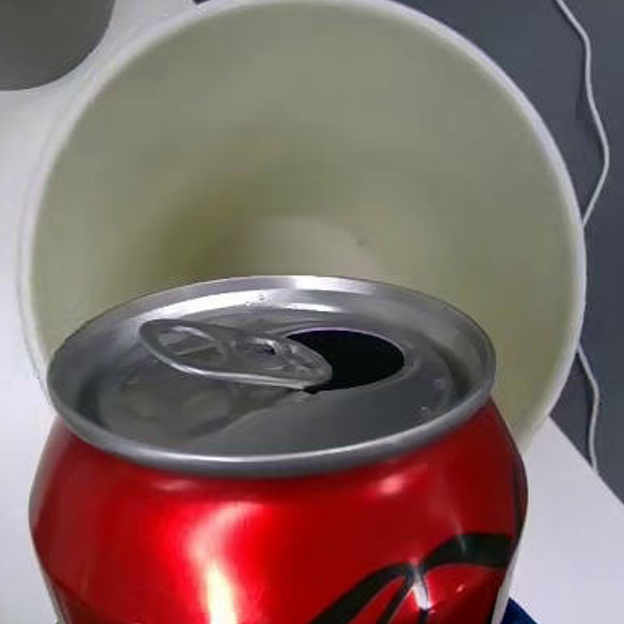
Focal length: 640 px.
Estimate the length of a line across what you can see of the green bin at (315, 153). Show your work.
Physical span ≈ 19.9 cm
Edges: (36, 173), (582, 236)
Apparent span = √((582 - 36)² + (236 - 173)²) = 550 px
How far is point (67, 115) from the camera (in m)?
0.227
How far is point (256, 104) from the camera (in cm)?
28.9
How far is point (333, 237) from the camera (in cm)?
44.4
